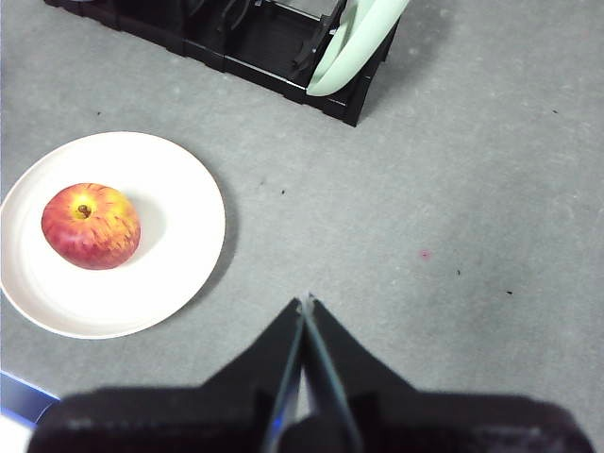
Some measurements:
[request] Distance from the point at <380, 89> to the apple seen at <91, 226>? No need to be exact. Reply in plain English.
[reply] The point at <380, 89> lies at a distance from the apple seen at <91, 226> of about 349 millimeters.
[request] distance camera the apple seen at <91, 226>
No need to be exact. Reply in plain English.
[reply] The estimated depth of the apple seen at <91, 226> from the camera is 335 millimeters.
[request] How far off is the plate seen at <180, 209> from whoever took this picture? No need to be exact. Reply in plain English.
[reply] The picture puts the plate seen at <180, 209> at a depth of 427 millimeters.
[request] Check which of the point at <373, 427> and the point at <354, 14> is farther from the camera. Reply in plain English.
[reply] Of the point at <373, 427> and the point at <354, 14>, the one sitting further away is the point at <354, 14>.
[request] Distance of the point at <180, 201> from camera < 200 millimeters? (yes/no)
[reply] no
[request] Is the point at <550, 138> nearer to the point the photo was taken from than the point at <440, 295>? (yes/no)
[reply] no
